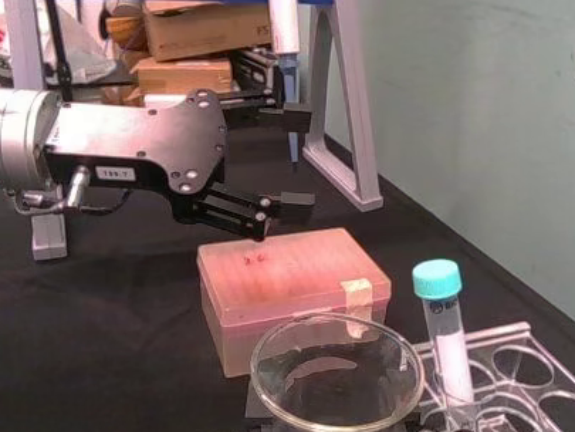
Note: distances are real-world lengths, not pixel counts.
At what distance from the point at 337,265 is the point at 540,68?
2.156 ft

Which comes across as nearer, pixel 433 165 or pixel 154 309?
pixel 154 309

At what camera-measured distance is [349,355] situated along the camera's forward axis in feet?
0.511

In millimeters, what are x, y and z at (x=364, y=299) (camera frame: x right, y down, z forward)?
(51, 55, 370)

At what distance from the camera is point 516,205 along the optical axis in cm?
96.7

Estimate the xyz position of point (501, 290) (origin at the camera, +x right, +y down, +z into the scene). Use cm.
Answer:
(17.9, 6.2, 46.1)

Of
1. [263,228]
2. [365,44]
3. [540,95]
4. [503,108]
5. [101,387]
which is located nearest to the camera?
[263,228]

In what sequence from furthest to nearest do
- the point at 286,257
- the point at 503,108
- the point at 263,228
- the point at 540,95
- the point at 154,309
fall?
the point at 503,108 > the point at 540,95 > the point at 154,309 > the point at 286,257 > the point at 263,228

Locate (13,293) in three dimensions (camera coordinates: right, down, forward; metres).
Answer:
(-0.207, 0.058, 0.429)

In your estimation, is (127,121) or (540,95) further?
(540,95)

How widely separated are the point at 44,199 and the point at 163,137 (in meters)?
0.081

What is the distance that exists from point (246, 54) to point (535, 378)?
1.519 meters

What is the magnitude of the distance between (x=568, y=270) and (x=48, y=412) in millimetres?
805

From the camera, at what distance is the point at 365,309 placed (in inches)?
14.68

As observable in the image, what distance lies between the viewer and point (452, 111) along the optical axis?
109.0cm

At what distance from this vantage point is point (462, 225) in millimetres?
1119

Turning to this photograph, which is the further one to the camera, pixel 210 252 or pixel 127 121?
pixel 210 252

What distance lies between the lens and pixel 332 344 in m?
0.156

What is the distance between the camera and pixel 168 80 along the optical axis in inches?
67.91

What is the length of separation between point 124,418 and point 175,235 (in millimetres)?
212

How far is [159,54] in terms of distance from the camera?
1769mm

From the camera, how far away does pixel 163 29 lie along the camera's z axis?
1.735m

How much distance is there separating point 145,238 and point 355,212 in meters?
0.212
